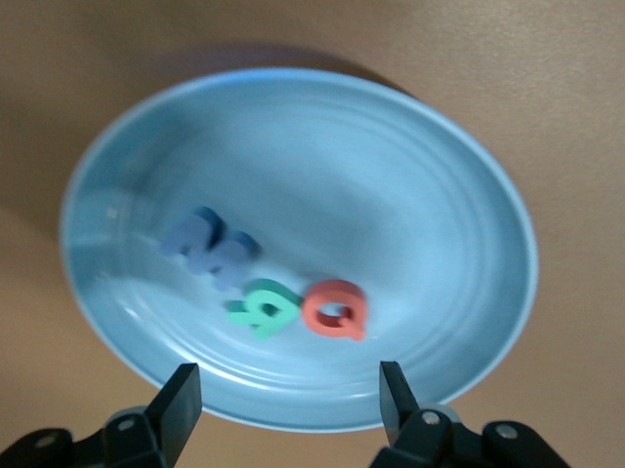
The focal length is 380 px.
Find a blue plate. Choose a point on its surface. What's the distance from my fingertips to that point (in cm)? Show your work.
Where the fingertips would meet: at (289, 372), depth ≈ 16.4 cm
Blue plate: at (391, 195), depth ≈ 15.3 cm
Ahead = object depth − fingertip depth = 15.3 − 16.4 = -1.1 cm
Right of the fingertips ≈ 4.2 cm
Down from the fingertips ≈ -7.6 cm
Straight-line distance = √(ahead² + right² + down²) = √((-1.1)² + 4.2² + (-7.6)²) = 8.8 cm
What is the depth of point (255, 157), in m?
0.148
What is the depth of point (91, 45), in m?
0.134
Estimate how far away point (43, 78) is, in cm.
14.1
